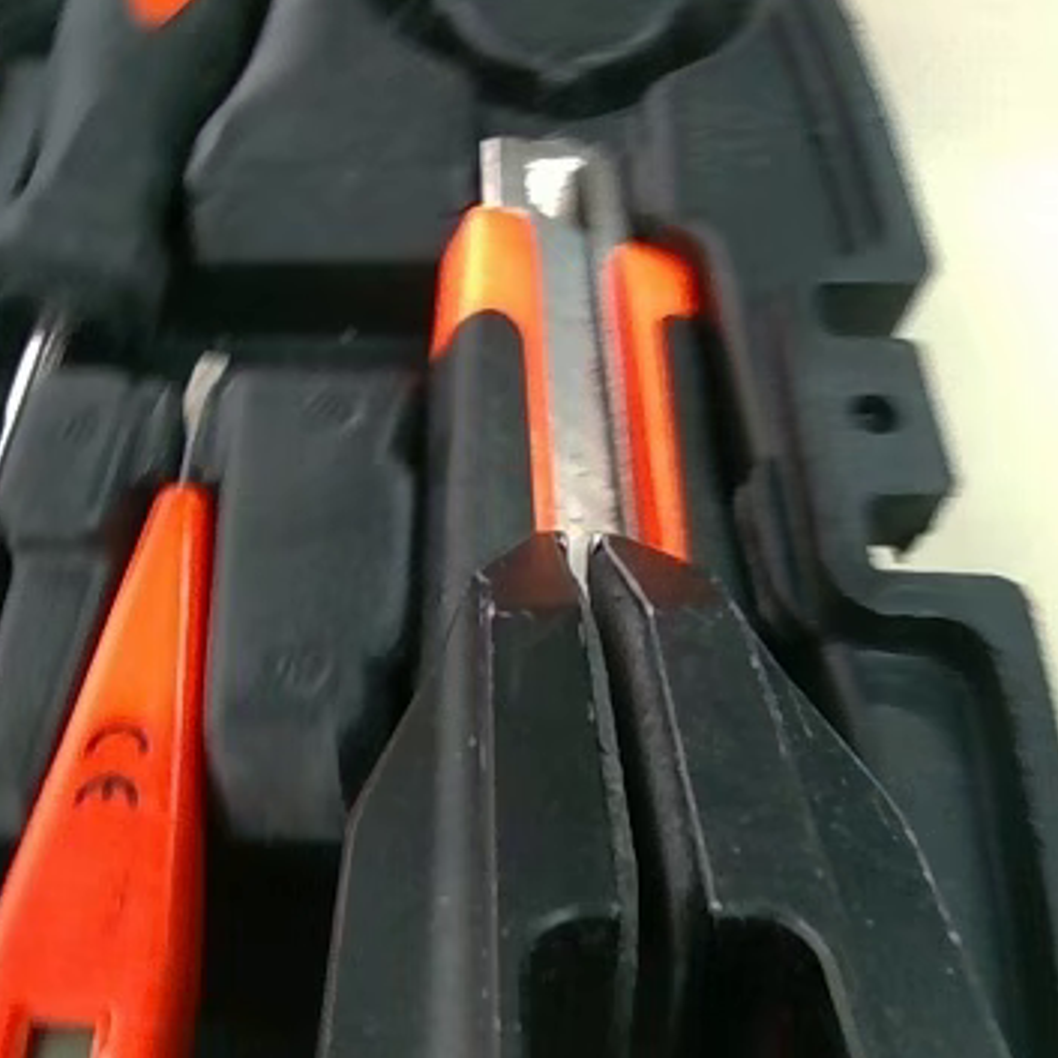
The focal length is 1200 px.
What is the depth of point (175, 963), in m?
0.096
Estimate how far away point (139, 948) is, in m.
0.095
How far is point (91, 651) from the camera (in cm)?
11.3
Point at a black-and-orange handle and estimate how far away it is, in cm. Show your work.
Pixel: (94, 945)
Edge pixels: (18, 849), (201, 895)
Apparent size = sqrt((201 - 18)^2 + (895 - 849)^2) = 189 px
True size ≈ 1.6 cm
Depth = focal length * true size / apparent size = 1200 * 1.6 / 189 = 10.2 cm
